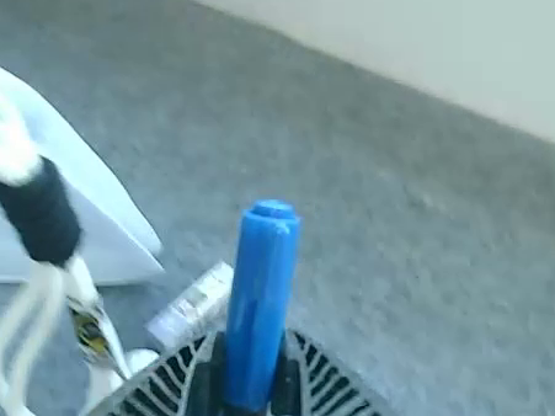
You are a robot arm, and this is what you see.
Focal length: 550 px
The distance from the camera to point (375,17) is 489 mm.
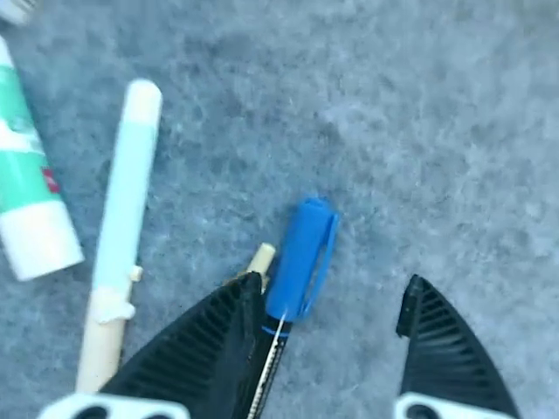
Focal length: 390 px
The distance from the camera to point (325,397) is 139 mm.
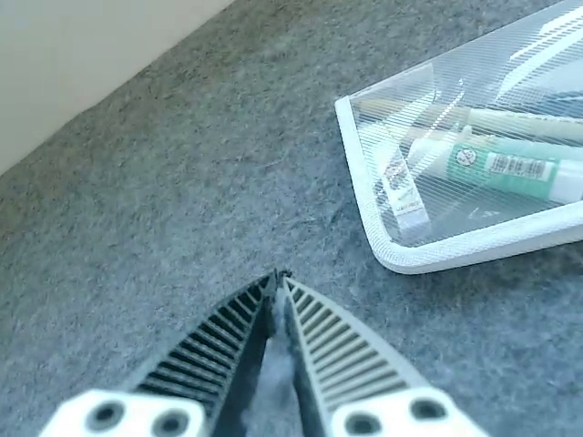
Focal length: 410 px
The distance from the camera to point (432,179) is 235 mm.
